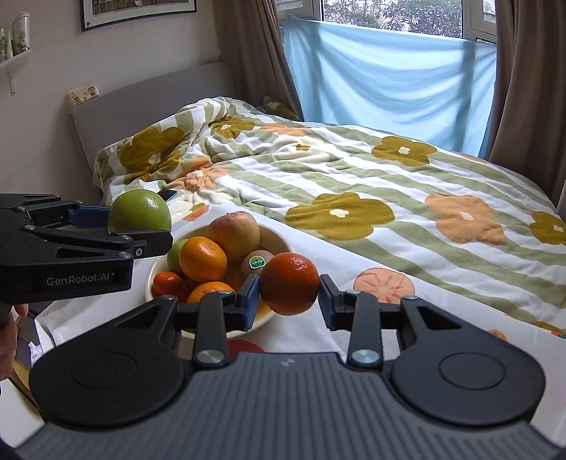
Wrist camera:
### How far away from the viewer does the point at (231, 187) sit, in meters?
Its depth is about 0.92 meters.

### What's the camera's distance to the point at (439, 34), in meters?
0.99 meters or so.

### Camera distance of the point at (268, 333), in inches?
I'd estimate 11 inches.

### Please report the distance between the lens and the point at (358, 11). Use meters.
1.14 meters from the camera.

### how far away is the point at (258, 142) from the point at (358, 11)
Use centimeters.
Best guess: 101 centimeters.

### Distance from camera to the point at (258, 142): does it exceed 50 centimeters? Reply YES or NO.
YES.

